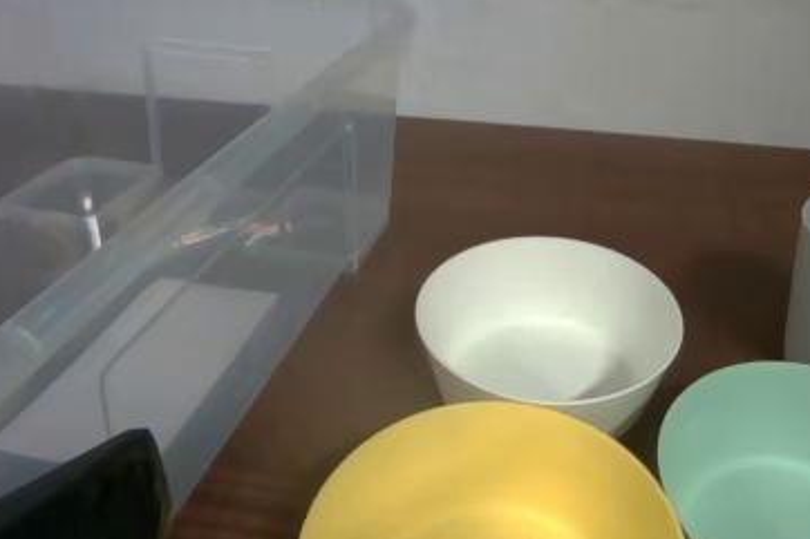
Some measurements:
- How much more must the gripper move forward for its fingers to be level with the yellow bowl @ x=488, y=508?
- approx. 0.133 meters
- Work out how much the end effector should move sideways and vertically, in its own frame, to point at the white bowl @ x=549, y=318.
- right 0.016 meters and down 0.142 meters
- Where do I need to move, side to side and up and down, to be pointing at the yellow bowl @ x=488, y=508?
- left 0.011 meters and down 0.152 meters
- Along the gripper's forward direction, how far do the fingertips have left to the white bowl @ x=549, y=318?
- approx. 0.249 meters
